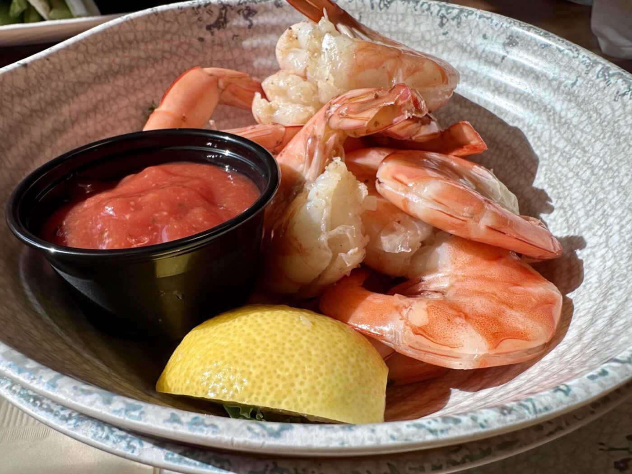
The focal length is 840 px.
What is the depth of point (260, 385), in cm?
17.9
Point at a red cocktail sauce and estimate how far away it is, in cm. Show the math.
Location: (151, 206)
Edge pixels: (42, 232), (254, 185)
Span in pixels = sqrt((254 - 42)^2 + (232 - 185)^2) = 217 px
Physical span: about 5.3 cm
Distance from the camera = focal length * physical span / span in pixels = 840 * 5.3 / 217 = 20.5 cm
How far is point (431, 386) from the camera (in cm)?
21.0
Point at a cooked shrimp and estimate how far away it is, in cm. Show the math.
Location: (455, 306)
Edge pixels: (320, 304), (559, 308)
Span in pixels = sqrt((559 - 320)^2 + (308 - 304)^2) = 239 px
Physical span: about 5.6 cm
Distance from the camera = focal length * physical span / span in pixels = 840 * 5.6 / 239 = 19.7 cm
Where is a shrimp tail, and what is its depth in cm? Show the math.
Location: (202, 97)
Edge pixels: (143, 127), (257, 80)
Span in pixels = sqrt((257 - 143)^2 + (127 - 80)^2) = 123 px
Physical span: about 3.8 cm
Distance from the camera = focal length * physical span / span in pixels = 840 * 3.8 / 123 = 26.0 cm
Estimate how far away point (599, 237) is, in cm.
21.7
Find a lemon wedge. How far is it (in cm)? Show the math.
Location: (281, 365)
Edge pixels: (175, 352), (385, 378)
Span in pixels = sqrt((385 - 175)^2 + (378 - 352)^2) = 212 px
Physical span: about 4.7 cm
Distance from the camera = focal length * physical span / span in pixels = 840 * 4.7 / 212 = 18.6 cm
